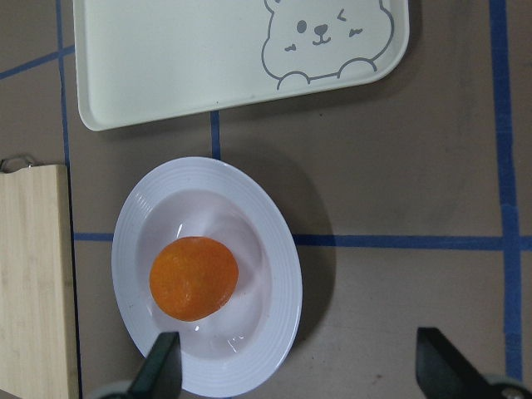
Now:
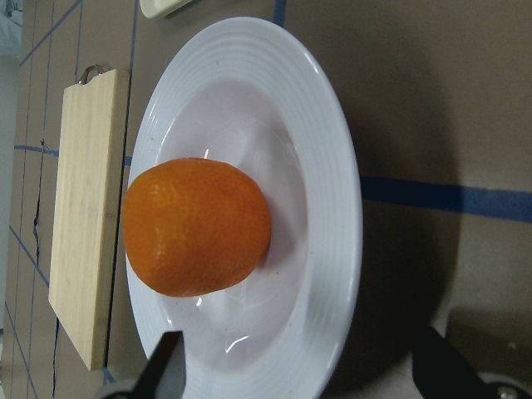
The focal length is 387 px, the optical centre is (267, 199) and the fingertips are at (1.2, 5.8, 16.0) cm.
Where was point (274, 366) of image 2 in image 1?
[264, 340]
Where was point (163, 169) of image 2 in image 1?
[178, 249]
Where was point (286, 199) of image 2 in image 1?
[242, 250]
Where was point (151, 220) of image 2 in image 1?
[182, 280]
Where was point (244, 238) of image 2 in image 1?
[230, 279]
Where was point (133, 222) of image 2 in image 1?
[166, 283]
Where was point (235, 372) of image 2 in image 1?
[236, 354]
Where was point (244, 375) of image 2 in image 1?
[244, 352]
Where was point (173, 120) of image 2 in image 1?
[149, 212]
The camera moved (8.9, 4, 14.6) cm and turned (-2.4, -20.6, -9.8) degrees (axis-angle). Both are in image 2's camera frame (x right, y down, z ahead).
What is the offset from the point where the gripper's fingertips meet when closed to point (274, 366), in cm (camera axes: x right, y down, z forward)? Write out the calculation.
Same point in image 1: (264, 340)
Lens distortion: small
With the camera's turn undone = (264, 340) rotated by (2.4, 20.6, 9.8) degrees = (383, 338)
Parallax in x = 383 - 274 = 109 px
Pixels from centre = 383 - 267 = 116 px
Depth = (focal length * move right - pixels from centre * move ahead) / parallax = (387 * 8.9 - 116 * 14.6) / 109 = (3444.3 - 1693.6) / 109 = 1750.7 / 109 = 16.1 cm
Right of the camera = (x - centre x) * depth / focal length = (274 - 267) * 16.1 / 387 = 0.3 cm
Down from the camera = (y - centre y) * depth / focal length = (366 - 199) * 16.1 / 387 = 6.9 cm
Offset = (right, down, depth) - fingertips = (0.3, 6.9, 16.1) - (1.2, 5.8, 16.0) = (-0.9, 1.1, 0.1) cm
Would the fingertips close on that exact spot? maybe
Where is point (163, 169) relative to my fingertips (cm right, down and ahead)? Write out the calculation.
Same point in image 1: (178, 249)
Lens distortion: small
With the camera's turn undone = (178, 249) rotated by (2.4, 20.6, 9.8) degrees = (313, 228)
Parallax in x = 313 - 163 = 150 px
Pixels from centre = 313 - 267 = 46 px
Depth = (focal length * move right - pixels from centre * move ahead) / parallax = (387 * 8.9 - 46 * 14.6) / 150 = (3444.3 - 671.6) / 150 = 2772.7 / 150 = 18.5 cm
Right of the camera = (x - centre x) * depth / focal length = (163 - 267) * 18.5 / 387 = -5.0 cm
Down from the camera = (y - centre y) * depth / focal length = (169 - 199) * 18.5 / 387 = -1.4 cm
Offset = (right, down, depth) - fingertips = (-5.0, -1.4, 18.5) - (1.2, 5.8, 16.0) = (-6.2, -7.2, 2.5) cm
Would the fingertips close on that exact spot? no
